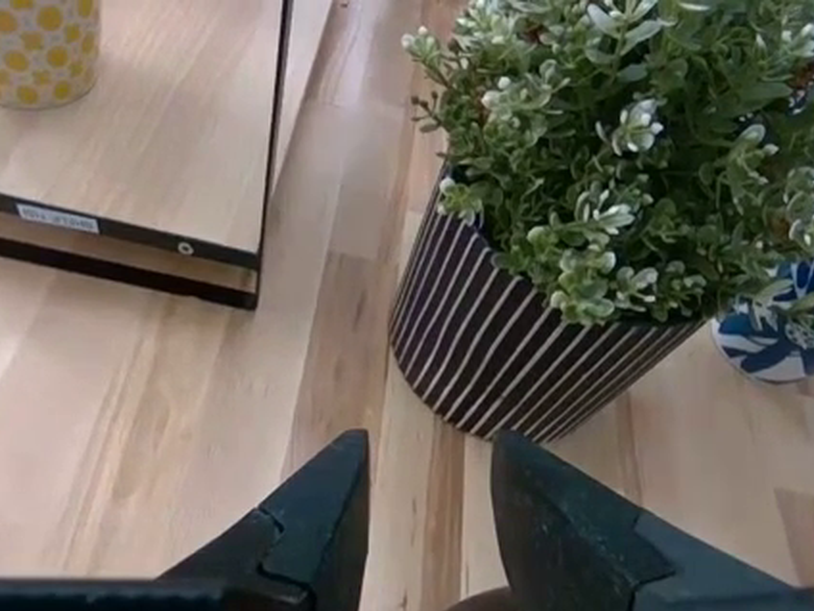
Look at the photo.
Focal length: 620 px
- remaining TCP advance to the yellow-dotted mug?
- 22.3 cm
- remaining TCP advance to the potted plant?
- 10.2 cm
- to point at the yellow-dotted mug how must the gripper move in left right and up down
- left 18.0 cm, up 9.2 cm
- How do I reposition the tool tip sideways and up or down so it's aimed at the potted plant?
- right 7.3 cm, up 5.1 cm
